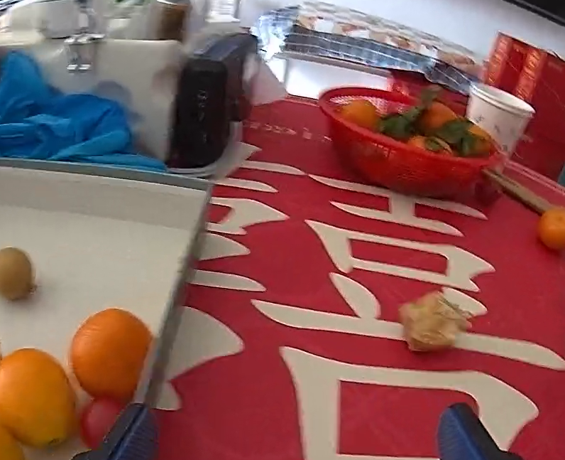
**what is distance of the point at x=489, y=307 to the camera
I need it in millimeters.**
~247 millimeters.

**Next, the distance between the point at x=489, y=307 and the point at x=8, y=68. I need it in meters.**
~0.380 meters.

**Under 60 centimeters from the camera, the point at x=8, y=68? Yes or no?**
Yes.

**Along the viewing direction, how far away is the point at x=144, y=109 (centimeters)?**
~30.2 centimeters.

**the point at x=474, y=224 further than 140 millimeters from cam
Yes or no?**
Yes.

